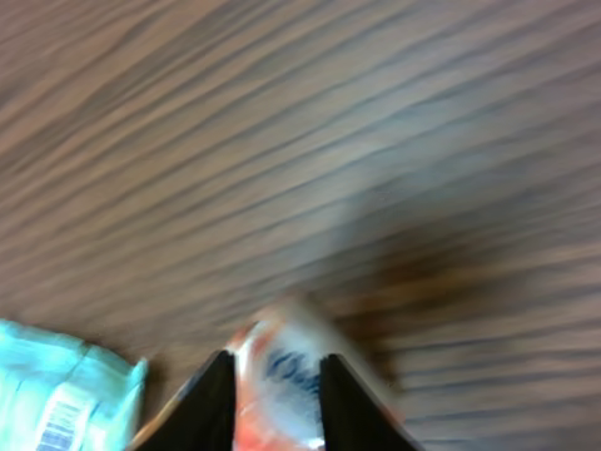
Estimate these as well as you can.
From where the camera is, is point column 358, row 392 the more distant one compared to point column 29, row 54? (yes/no)
No.
From where the camera is, is point column 343, row 373 the more distant one compared to point column 390, row 352? (yes/no)
No.
From where the camera is, is point column 565, row 26 the more distant one compared to point column 152, row 92? (yes/no)
No.
For this image, determine the depth of point column 304, row 142. Measure in centimetres.
13.8 cm.
How long would a straight line from point column 390, row 352 to point column 343, row 373 be in centimetres?
5.8 cm.
Work out how far point column 29, row 54 is from point column 565, row 26. Measure in centimetres.
19.6 cm.
I want to know how far point column 152, row 92 is from point column 304, row 142. Measure in centimetres.
6.3 cm.
